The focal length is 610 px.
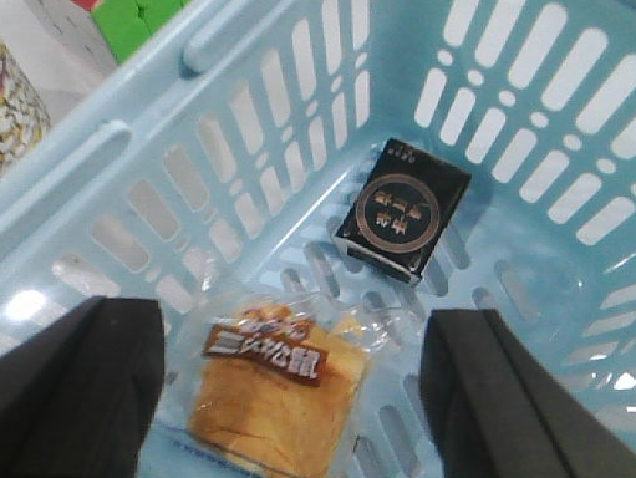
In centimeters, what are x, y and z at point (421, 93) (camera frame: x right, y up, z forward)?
(5.9, 8.4, 35.0)

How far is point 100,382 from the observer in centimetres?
8.9

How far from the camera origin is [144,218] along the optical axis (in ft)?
0.828

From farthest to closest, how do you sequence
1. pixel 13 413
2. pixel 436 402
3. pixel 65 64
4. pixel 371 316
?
pixel 65 64, pixel 371 316, pixel 436 402, pixel 13 413

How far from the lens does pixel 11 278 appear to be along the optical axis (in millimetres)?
210

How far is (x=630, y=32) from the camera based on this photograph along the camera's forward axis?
0.770ft

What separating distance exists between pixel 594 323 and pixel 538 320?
1.25 inches

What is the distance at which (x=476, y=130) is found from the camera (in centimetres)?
34.1

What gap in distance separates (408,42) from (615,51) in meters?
0.104

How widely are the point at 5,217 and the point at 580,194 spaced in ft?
0.884

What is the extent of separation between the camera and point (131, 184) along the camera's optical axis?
230 millimetres

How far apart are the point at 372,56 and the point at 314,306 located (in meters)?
0.148

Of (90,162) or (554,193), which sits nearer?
(90,162)

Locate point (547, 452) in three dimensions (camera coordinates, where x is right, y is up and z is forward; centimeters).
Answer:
(2.8, -2.6, 7.9)

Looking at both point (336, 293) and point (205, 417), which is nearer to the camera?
point (205, 417)

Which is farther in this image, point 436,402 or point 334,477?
point 334,477

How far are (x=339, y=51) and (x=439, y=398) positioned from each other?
222 mm

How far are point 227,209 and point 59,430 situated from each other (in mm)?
232

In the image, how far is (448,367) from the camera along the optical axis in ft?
0.328

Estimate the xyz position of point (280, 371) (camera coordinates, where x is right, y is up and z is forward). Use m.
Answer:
(-0.019, -0.066, 0.310)

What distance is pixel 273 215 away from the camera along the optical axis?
14.13 inches

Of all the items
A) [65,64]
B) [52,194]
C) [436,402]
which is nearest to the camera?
[436,402]

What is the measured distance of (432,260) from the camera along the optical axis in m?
0.371
